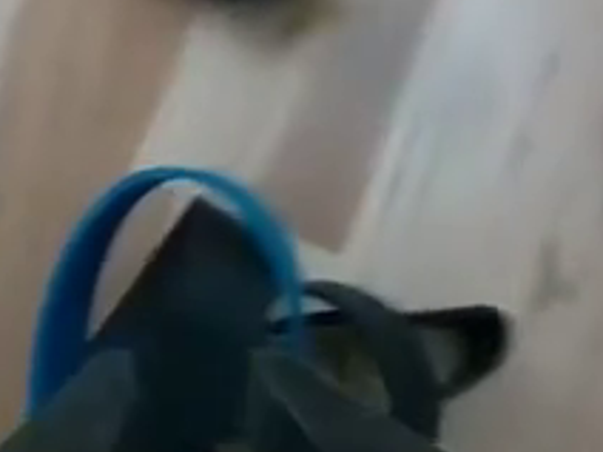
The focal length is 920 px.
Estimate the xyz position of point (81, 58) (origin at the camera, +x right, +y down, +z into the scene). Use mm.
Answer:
(-45, -34, 184)

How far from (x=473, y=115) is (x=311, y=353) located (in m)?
0.061

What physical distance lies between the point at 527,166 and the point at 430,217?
21mm

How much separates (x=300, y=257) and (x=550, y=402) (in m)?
0.052

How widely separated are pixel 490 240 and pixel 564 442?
0.039m

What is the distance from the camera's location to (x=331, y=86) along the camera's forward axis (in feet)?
0.616

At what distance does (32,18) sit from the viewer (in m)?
0.185

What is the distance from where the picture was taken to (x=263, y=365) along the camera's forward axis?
0.102 m

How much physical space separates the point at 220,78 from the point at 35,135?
3.9 centimetres

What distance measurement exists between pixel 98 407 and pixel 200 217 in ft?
0.198

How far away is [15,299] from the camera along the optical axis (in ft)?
0.572

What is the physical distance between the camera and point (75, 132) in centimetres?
18.1

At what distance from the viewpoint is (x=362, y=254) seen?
18.2 cm

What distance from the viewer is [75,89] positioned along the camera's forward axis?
0.183 m

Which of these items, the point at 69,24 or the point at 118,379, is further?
the point at 69,24

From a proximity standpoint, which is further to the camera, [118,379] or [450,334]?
[450,334]

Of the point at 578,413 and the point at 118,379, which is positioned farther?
the point at 578,413

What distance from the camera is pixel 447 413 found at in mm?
178

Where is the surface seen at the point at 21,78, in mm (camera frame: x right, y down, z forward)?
(-57, -30, 182)

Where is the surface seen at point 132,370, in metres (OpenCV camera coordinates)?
(-0.018, 0.016, 0.097)

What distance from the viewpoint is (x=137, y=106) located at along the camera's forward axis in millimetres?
183
